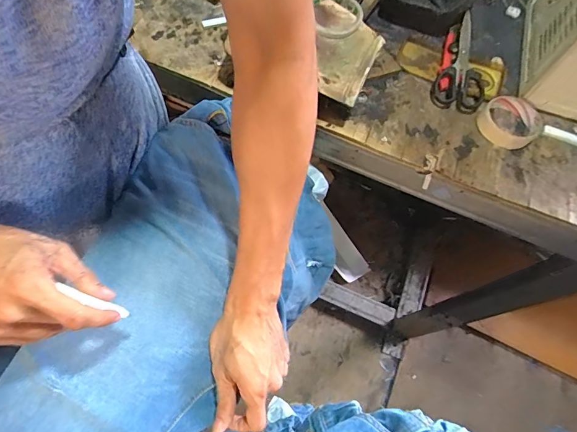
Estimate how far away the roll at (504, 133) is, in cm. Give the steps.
Opposite edges: (475, 123), (543, 123)
Actual size across the line of sight ≈ 9.9 cm
Size in pixels = 543 - 475 = 68 px
Focal length ≈ 380 px
Distance from the camera = focal length * actual size / size in pixels = 380 * 9.9 / 68 = 55.3 cm
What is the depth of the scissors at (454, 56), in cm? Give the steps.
Opposite edges: (470, 10), (441, 108)
Actual size across the line of sight ≈ 16.1 cm
Size in pixels = sqrt((470 - 441)^2 + (108 - 10)^2) = 102 px
Distance from the camera = focal length * actual size / size in pixels = 380 * 16.1 / 102 = 60.0 cm
